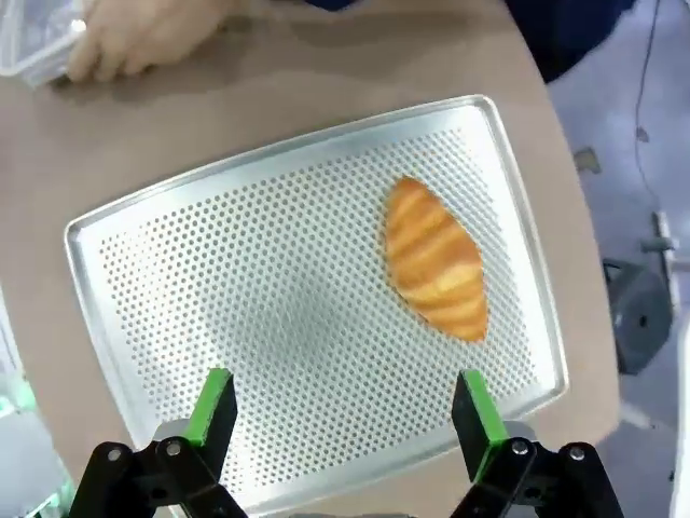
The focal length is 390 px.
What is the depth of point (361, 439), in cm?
32.3
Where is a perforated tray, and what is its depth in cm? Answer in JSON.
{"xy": [243, 264], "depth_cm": 31.2}
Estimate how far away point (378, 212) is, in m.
0.324
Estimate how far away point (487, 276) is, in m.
0.335
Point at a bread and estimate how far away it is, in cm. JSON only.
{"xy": [432, 254], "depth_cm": 28.1}
